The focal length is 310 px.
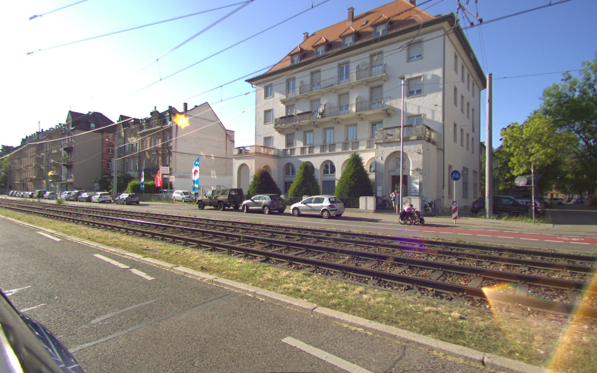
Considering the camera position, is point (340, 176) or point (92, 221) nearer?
point (92, 221)

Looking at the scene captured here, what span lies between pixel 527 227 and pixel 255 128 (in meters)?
31.5

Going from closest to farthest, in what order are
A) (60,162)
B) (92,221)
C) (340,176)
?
(92,221) → (340,176) → (60,162)

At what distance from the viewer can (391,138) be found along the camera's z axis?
25225 mm

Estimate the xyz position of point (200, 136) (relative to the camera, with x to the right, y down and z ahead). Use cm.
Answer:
(-1761, -890, 5861)

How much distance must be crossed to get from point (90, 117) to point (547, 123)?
8512cm

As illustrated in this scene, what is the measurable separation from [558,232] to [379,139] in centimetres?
1392

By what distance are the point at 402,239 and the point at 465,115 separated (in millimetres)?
30929

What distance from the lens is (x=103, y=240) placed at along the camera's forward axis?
8.89m

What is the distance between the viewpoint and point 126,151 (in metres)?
66.0

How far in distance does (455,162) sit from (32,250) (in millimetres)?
32400

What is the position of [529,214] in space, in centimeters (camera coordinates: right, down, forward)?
(1661, 203, 2190)

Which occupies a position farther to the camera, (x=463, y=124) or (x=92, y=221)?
(x=463, y=124)

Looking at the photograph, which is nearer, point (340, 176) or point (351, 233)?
point (351, 233)

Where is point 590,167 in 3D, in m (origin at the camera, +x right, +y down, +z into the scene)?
(41.53, -2.46, 43.50)

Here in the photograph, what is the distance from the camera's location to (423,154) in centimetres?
2385

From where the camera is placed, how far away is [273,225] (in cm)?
1452

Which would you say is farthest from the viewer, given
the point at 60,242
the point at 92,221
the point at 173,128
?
the point at 173,128

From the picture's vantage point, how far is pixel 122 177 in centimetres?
5992

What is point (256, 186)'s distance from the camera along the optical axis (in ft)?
107

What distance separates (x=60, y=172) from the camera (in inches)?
2951

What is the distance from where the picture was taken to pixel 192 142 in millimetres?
57268

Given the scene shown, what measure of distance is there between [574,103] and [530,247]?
37014mm
